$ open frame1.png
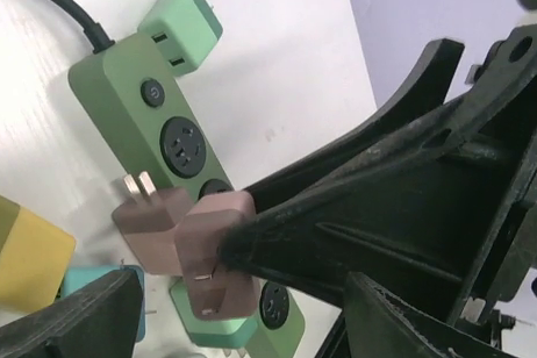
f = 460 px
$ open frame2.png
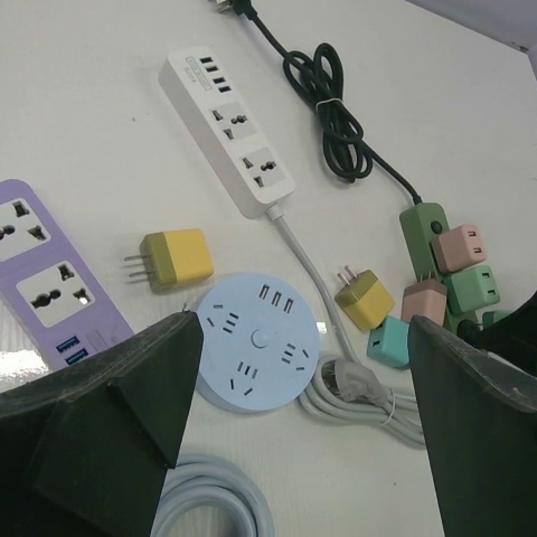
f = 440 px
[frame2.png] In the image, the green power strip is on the right.
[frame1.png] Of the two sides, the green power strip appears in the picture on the left.
